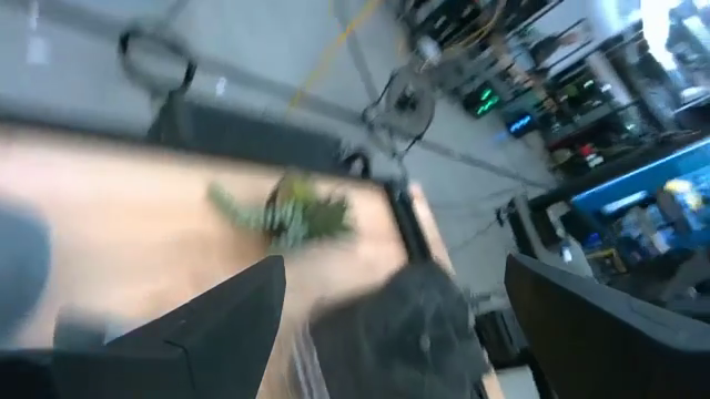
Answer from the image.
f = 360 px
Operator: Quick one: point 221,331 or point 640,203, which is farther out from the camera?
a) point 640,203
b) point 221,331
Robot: a) point 640,203
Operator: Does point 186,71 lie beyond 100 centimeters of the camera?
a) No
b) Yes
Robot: b) Yes
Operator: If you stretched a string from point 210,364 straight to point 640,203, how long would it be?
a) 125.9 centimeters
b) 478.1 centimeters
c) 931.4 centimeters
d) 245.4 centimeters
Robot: a) 125.9 centimeters
